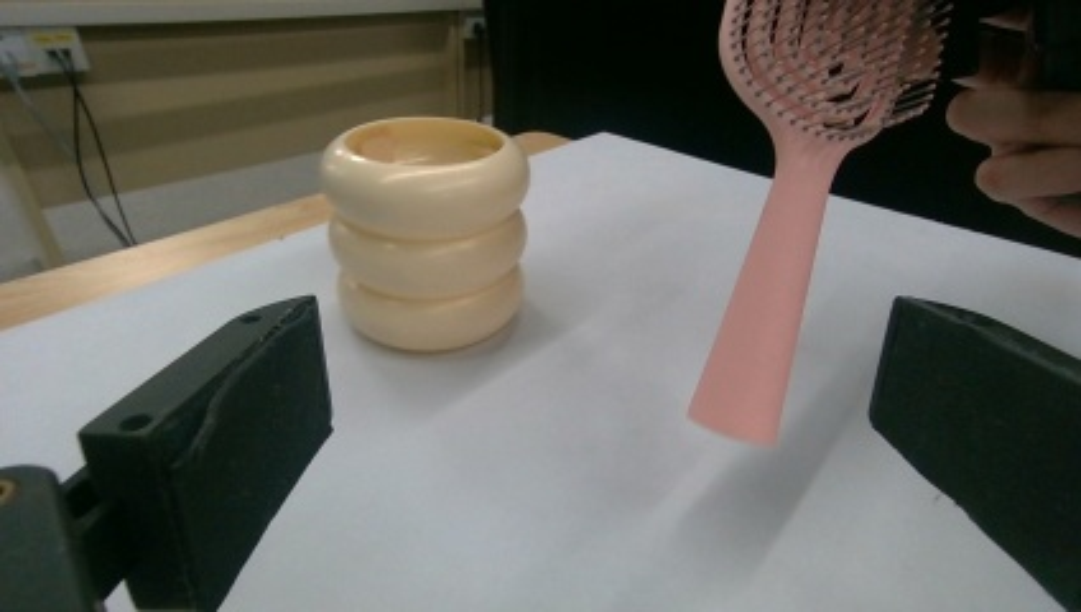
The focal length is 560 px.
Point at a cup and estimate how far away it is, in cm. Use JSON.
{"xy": [424, 230], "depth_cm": 24.9}
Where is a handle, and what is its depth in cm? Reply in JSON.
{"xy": [766, 307], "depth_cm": 18.9}
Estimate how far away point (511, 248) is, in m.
0.281
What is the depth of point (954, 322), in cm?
7.8
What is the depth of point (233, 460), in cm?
6.7
